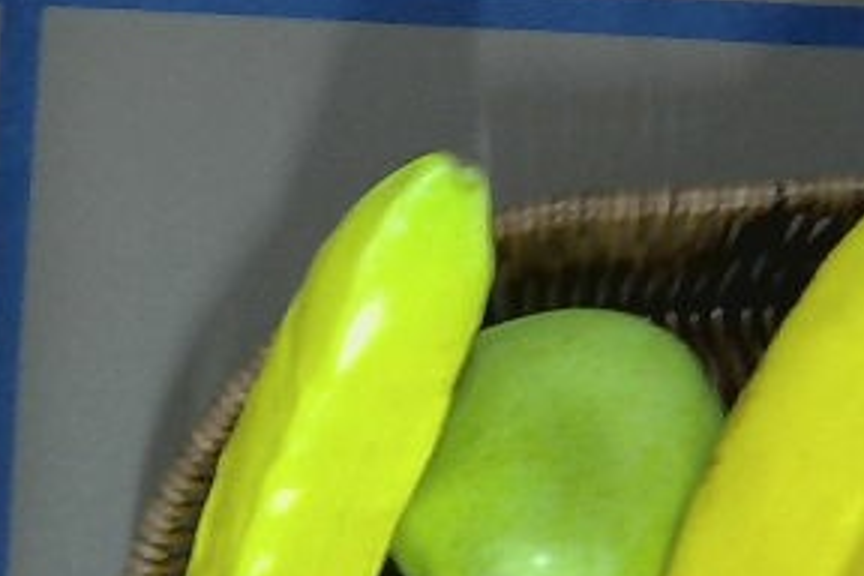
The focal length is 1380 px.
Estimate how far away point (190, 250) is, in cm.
33.7
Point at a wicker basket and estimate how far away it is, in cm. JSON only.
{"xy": [712, 262], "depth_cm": 31.7}
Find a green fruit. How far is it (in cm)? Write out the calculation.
Location: (586, 412)
Edge pixels: (443, 438), (674, 530)
Apparent span = sqrt((674 - 443)^2 + (530 - 438)^2) = 249 px
Physical span ≈ 4.6 cm
Distance = focal length * physical span / apparent span = 1380 * 4.6 / 249 = 25.5 cm
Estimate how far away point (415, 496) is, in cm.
26.6
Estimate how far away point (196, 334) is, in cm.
33.8
